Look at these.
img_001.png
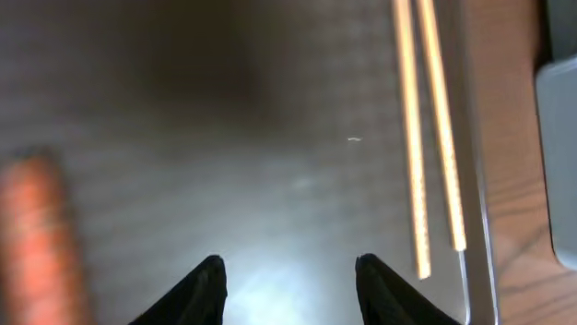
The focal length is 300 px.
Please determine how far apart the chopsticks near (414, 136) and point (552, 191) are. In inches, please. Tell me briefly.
roughly 5.1 in
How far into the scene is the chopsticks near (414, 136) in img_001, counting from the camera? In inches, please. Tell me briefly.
About 7.9 in.
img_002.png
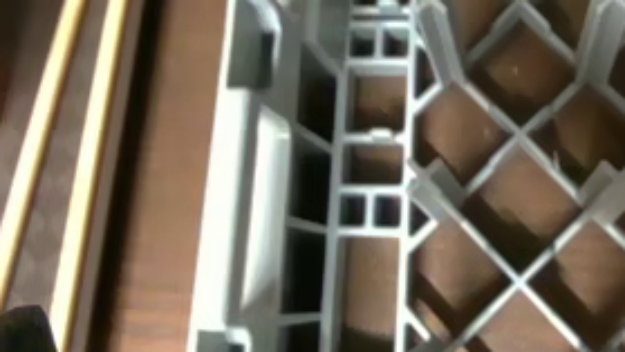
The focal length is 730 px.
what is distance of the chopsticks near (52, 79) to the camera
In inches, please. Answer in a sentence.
That's 13.2 in.
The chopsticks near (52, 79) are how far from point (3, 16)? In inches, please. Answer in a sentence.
They're about 1.9 in apart.
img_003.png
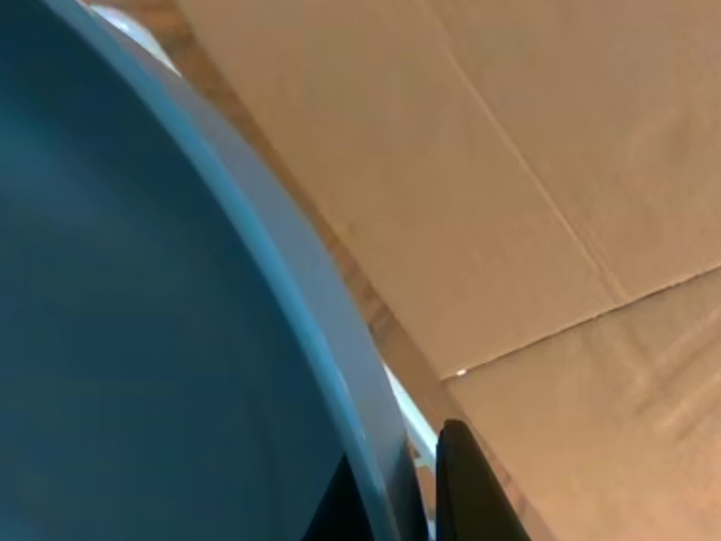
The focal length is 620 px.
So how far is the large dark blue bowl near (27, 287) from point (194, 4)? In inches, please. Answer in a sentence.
It comes to 16.0 in.
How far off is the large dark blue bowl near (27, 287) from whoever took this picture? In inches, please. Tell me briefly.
Roughly 5.1 in from the viewpoint.
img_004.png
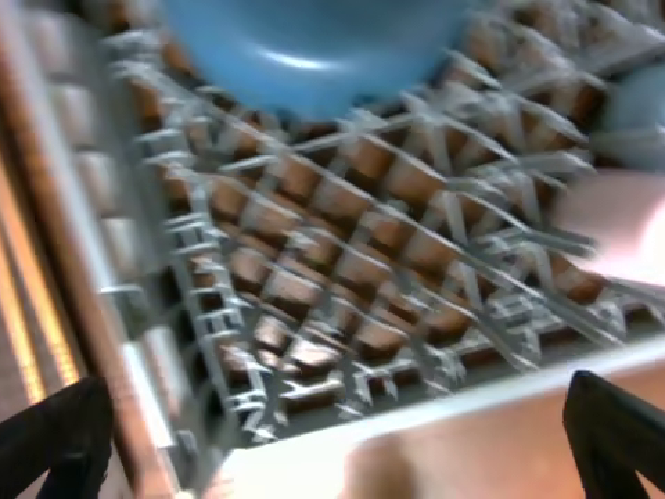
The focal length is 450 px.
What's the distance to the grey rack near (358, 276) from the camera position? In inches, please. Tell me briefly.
Roughly 13.5 in.
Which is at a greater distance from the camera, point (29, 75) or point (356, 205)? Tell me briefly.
Farther: point (356, 205)
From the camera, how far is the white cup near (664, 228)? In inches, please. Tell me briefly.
Looks like 9.1 in.
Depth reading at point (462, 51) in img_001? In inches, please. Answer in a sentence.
The depth is 8.0 in.
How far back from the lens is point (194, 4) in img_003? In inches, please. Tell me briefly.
18.7 in or so.
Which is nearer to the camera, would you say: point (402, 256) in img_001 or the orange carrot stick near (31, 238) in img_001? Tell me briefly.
the orange carrot stick near (31, 238) in img_001
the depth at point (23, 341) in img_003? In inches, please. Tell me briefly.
Depth: 5.2 in.
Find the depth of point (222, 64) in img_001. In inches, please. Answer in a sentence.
The depth is 6.7 in.
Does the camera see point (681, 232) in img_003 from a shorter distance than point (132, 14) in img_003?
yes
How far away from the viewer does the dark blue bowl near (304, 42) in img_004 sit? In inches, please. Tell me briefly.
Close to 9.0 in.
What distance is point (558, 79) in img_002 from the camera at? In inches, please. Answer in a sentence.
Point (558, 79) in img_002 sits about 11.0 in away.
